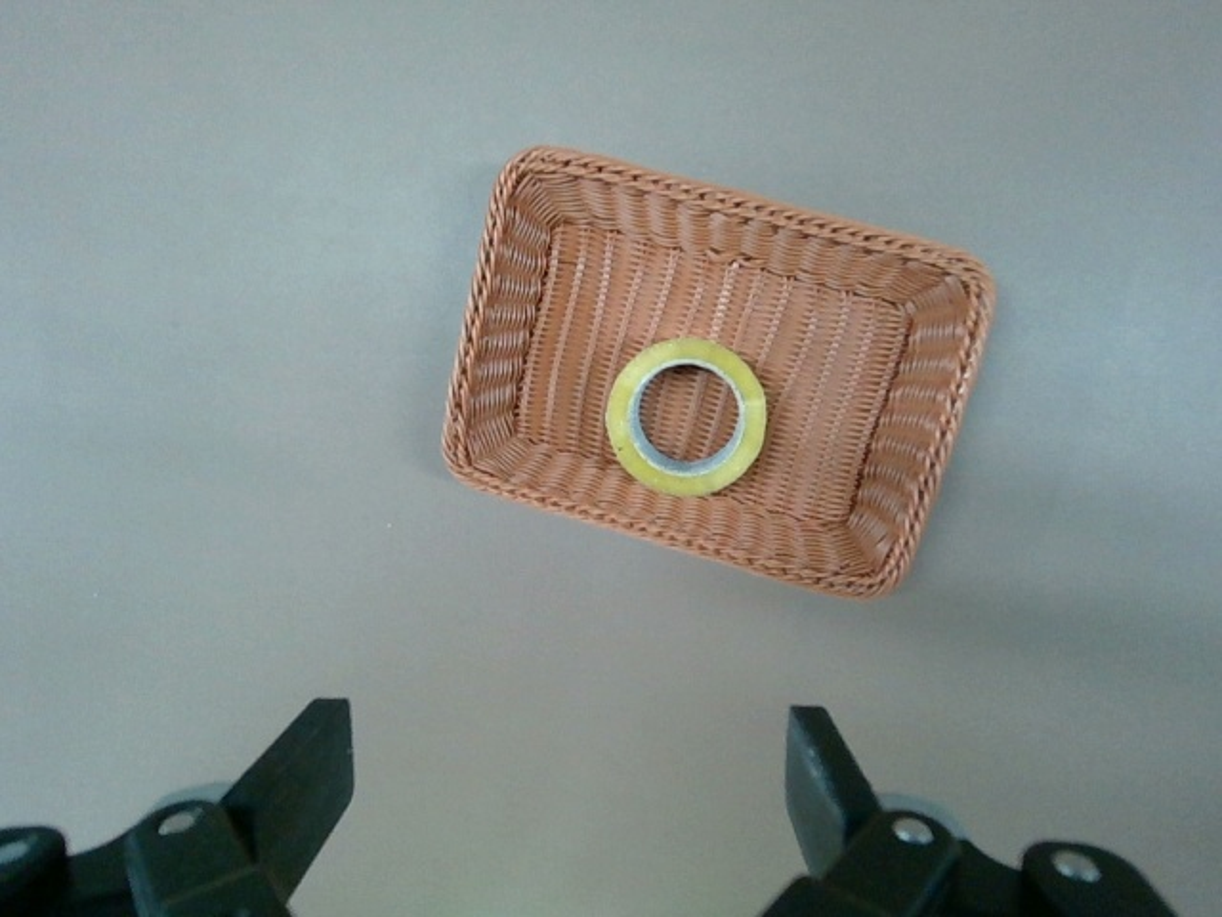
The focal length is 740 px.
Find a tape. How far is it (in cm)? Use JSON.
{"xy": [684, 478], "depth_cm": 55.6}
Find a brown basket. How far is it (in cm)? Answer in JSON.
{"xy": [608, 258], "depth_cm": 56.4}
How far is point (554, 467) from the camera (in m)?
0.572
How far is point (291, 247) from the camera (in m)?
0.592
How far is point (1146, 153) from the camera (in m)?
0.504
